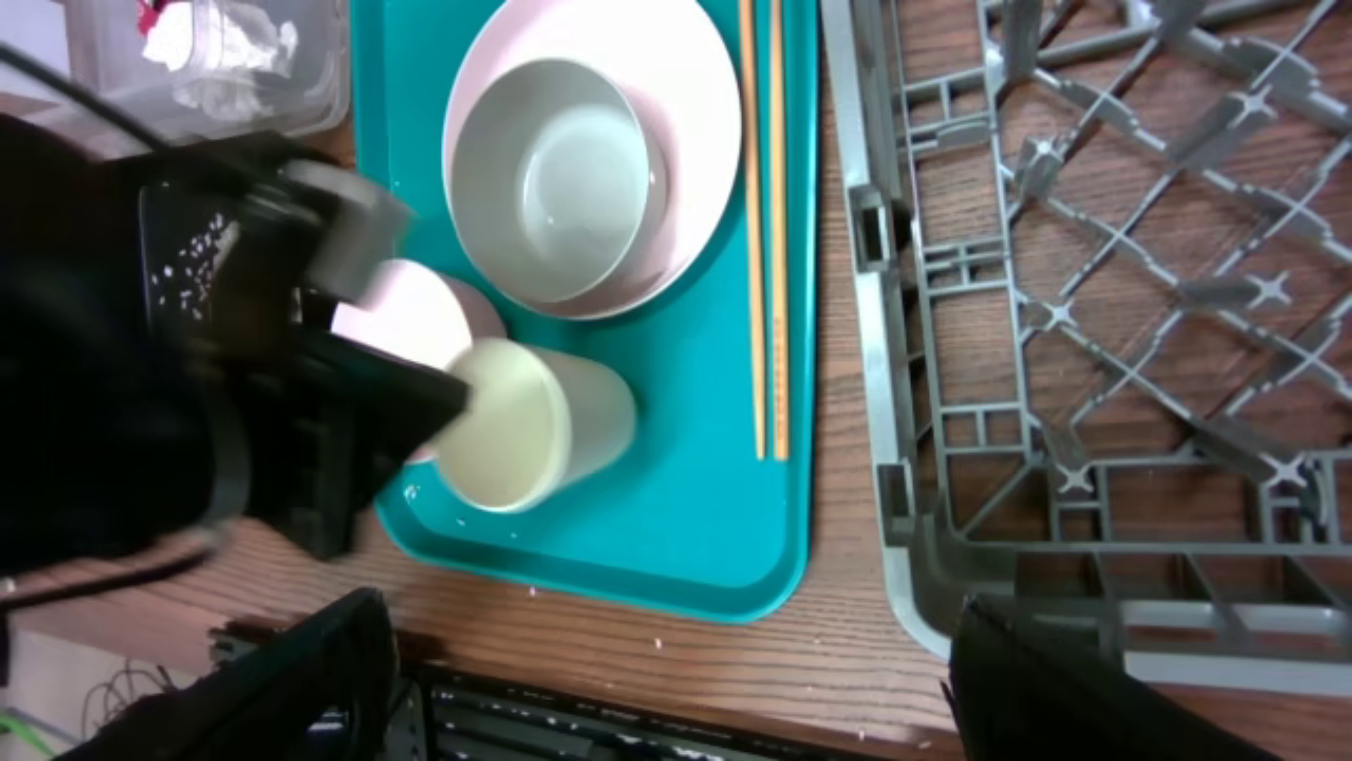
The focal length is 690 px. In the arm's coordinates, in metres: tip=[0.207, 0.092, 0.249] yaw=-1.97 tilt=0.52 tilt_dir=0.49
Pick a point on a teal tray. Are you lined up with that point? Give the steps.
Teal tray: at (672, 535)
Spot straight below the gripper: (859, 434)
Error right in the image ≈ -0.116 m
Error up in the image ≈ -0.085 m
Image right, in the arm's axes = (cos(yaw), sin(yaw)) = (cos(-1.97), sin(-1.97)) = (-0.389, -0.921)
Image up, in the arm's axes = (-sin(yaw), cos(yaw)) = (0.921, -0.389)
Move = error right · image right + error up · image up = -0.116 · (-0.389, -0.921) + (-0.085) · (0.921, -0.389) = (-0.033, 0.140) m
Target = tip + move = (0.207, 0.092) + (-0.033, 0.140) = (0.174, 0.232) m
Length of the move = √((-0.033)² + 0.140²) = 0.144 m
Lined up (within 0.02 m)? 0.144 ≥ 0.02, so no
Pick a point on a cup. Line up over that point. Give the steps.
Cup: at (541, 430)
Spot straight below the gripper: (859, 434)
Error right in the image ≈ -0.138 m
Error up in the image ≈ -0.010 m
Image right, in the arm's axes = (cos(yaw), sin(yaw)) = (cos(-1.97), sin(-1.97)) = (-0.389, -0.921)
Image up, in the arm's axes = (-sin(yaw), cos(yaw)) = (0.921, -0.389)
Move = error right · image right + error up · image up = -0.138 · (-0.389, -0.921) + (-0.010) · (0.921, -0.389) = (0.044, 0.131) m
Target = tip + move = (0.207, 0.092) + (0.044, 0.131) = (0.251, 0.223) m
Length of the move = √(0.044² + 0.131²) = 0.138 m
Lined up before moving (within 0.02 m)? 0.138 ≥ 0.02, so no
